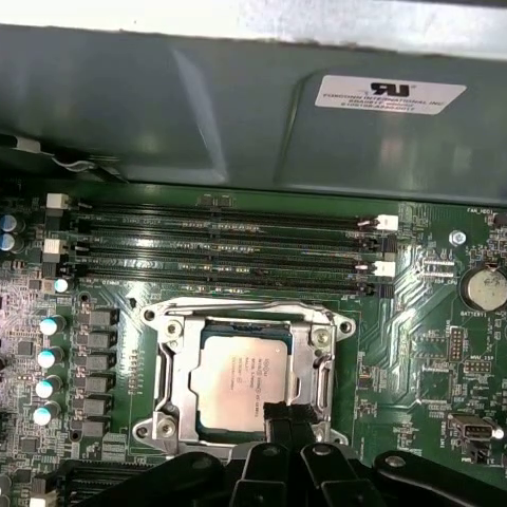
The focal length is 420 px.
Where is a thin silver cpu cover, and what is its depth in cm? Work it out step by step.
Pixel: (233, 356)
Endpoints: (157, 374), (332, 382)
Size in the image = √((332 - 157)² + (382 - 374)²) = 175 px
Actual size ≈ 8.2 cm
Depth = focal length × actual size / size in the image = 420 × 8.2 / 175 = 19.7 cm
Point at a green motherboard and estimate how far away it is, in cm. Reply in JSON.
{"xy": [443, 348], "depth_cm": 20.2}
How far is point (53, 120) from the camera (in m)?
0.135
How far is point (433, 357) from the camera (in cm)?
20.2
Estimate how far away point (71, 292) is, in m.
0.199
